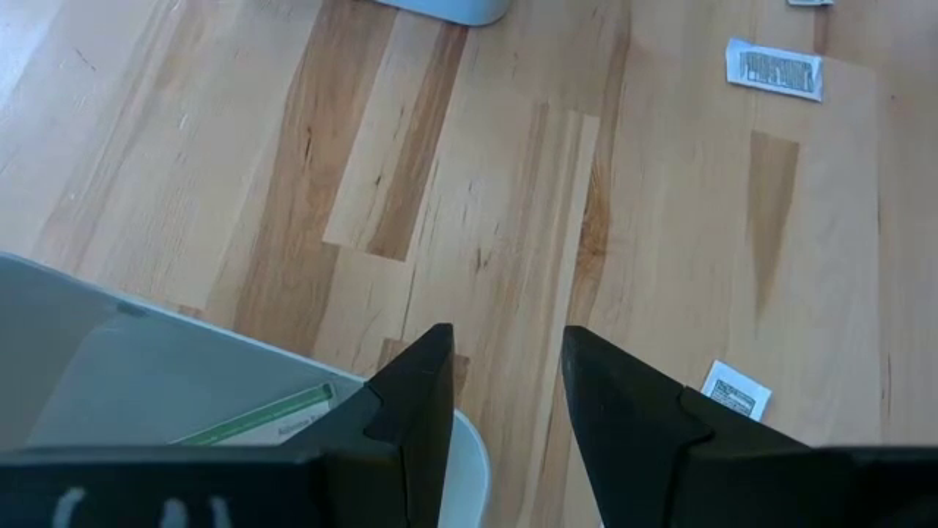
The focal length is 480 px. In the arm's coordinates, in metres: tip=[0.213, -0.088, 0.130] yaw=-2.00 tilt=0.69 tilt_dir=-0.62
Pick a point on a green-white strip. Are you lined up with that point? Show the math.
Green-white strip: pixel (317, 395)
Going straight down, the gripper lands at: (453, 392)
Gap right in the picture ≈ -0.064 m
Gap up in the picture ≈ -0.002 m
Picture right, in the arm's axes = (cos(yaw), sin(yaw)) = (cos(-2.00), sin(-2.00)) = (-0.416, -0.909)
Picture up, in the arm's axes = (-sin(yaw), cos(yaw)) = (0.909, -0.416)
Move = gap right * picture right + gap up * picture up = -0.064 * (-0.416, -0.909) + (-0.002) * (0.909, -0.416) = (0.025, 0.059) m
Goal = tip + move = (0.213, -0.088) + (0.025, 0.059) = (0.238, -0.029) m
Length of the move = sqrt(0.025^2 + 0.059^2) = 0.064 m
Lined up (within 0.02 m)? 0.064 >= 0.02, so no
